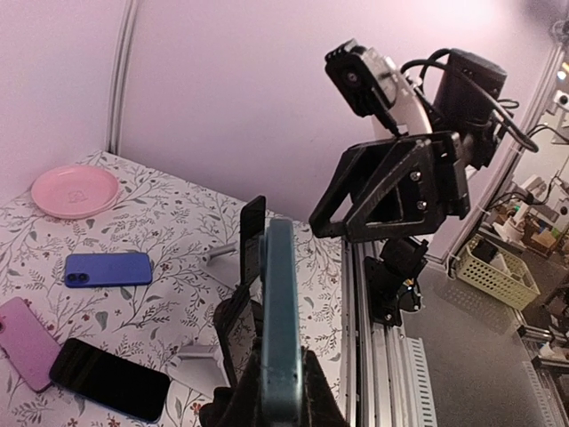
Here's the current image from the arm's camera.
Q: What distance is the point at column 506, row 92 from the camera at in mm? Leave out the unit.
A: 552
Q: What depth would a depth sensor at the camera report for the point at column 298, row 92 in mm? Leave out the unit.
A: 650
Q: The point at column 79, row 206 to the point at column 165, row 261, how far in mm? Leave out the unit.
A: 230
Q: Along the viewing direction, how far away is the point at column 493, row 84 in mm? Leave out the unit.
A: 196
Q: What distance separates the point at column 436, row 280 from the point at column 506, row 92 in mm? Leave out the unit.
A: 506
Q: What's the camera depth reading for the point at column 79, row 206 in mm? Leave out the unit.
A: 521
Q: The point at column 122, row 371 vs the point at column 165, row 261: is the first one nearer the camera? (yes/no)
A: Yes.
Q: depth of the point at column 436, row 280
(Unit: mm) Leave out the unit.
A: 703
